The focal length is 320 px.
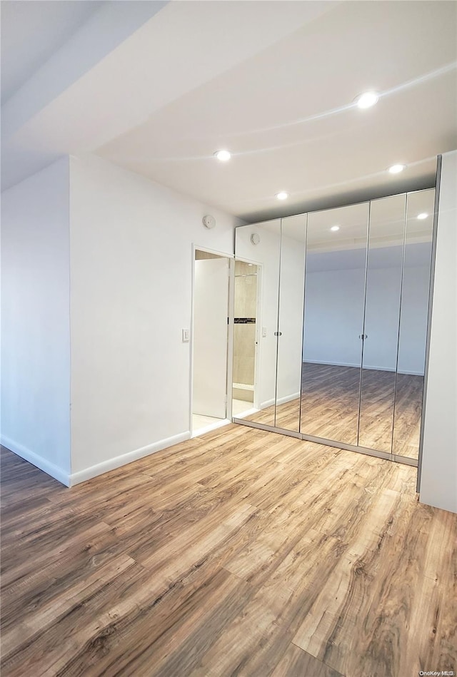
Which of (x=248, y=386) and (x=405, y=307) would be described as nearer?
(x=405, y=307)

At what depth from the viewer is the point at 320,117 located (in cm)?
206

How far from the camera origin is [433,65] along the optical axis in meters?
1.64

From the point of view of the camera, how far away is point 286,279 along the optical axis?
3.97 meters

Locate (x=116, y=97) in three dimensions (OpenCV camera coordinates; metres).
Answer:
(-0.61, -1.31, 1.73)

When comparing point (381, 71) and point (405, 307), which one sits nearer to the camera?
point (381, 71)

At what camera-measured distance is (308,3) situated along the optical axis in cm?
118

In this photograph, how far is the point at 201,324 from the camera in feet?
14.7

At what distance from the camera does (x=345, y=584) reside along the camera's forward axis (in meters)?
1.67

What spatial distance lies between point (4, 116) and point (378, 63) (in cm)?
239

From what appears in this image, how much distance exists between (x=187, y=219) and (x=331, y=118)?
181cm

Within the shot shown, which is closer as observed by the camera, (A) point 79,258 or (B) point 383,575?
(B) point 383,575

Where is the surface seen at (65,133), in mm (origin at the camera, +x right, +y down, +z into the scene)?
(-1087, -1370, 2129)

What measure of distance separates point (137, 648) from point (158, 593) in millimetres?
278

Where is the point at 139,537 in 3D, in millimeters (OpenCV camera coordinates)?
(-561, 1256, 2016)

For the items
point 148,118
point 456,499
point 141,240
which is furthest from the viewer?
point 141,240

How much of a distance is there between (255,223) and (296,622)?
12.8 ft

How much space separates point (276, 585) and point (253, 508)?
2.22 feet

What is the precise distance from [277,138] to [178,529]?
2792mm

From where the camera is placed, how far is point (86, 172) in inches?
102

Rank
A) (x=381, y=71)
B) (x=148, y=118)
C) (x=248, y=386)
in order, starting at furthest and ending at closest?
1. (x=248, y=386)
2. (x=148, y=118)
3. (x=381, y=71)

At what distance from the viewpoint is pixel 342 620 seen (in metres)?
1.47

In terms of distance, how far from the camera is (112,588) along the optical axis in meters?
1.62
